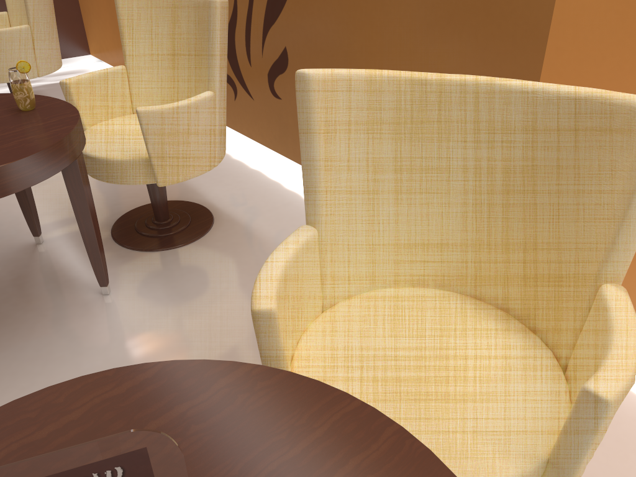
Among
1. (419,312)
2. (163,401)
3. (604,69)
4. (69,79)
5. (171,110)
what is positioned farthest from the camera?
(69,79)

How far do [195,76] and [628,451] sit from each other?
218cm

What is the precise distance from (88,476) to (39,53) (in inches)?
151

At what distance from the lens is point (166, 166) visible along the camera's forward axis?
2.15 m

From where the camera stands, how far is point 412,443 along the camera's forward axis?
0.75m

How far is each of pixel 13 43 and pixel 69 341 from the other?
7.83 feet

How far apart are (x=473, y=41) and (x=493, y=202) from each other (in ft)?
2.78

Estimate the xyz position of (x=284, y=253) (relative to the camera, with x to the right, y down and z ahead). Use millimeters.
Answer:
(-71, 32, 1175)

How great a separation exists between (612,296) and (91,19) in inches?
198

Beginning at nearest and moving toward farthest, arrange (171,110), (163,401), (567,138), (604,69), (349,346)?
(163,401), (567,138), (349,346), (604,69), (171,110)

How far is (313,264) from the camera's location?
127 centimetres

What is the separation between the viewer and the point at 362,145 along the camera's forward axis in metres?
1.25

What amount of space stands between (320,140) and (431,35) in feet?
3.44

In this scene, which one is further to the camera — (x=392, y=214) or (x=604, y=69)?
(x=604, y=69)

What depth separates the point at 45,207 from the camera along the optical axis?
2809mm

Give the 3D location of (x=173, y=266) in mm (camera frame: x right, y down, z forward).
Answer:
(-613, 117, 2338)

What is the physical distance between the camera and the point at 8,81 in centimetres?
351

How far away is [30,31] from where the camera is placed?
3451 millimetres

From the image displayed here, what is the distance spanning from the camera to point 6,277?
7.48 ft

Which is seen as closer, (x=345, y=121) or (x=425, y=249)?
(x=345, y=121)

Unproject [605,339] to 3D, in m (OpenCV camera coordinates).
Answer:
(0.51, 0.18, 0.97)

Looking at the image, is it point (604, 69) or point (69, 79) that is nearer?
point (604, 69)

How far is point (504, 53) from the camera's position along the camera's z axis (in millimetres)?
1789
